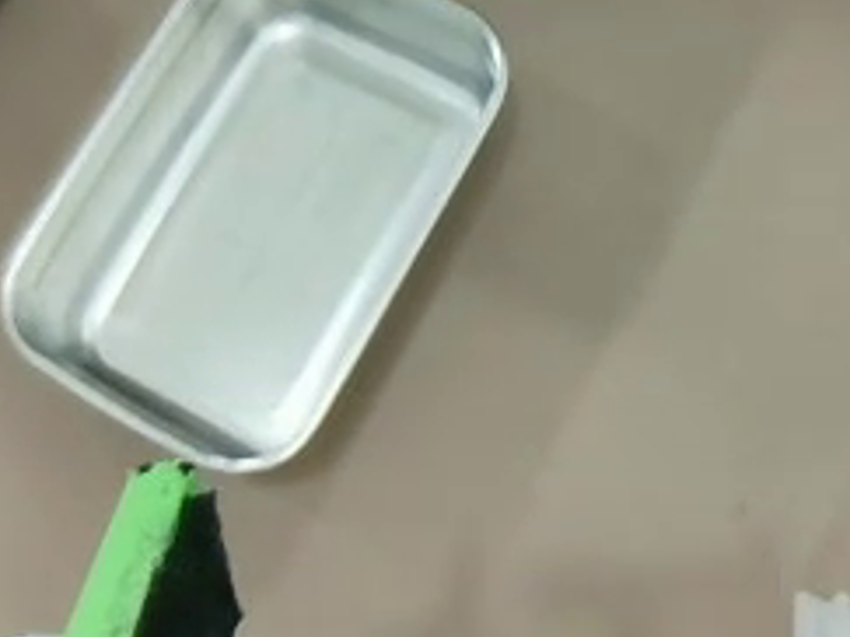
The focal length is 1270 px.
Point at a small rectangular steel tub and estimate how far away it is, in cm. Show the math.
Location: (215, 257)
Edges: (108, 104), (399, 279)
Apparent size = √((399 - 108)² + (279 - 104)²) = 340 px
Real size ≈ 12.7 cm
Depth = focal length × real size / apparent size = 1270 × 12.7 / 340 = 47.4 cm
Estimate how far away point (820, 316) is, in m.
0.471
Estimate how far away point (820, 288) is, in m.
0.474
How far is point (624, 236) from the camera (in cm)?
48.2
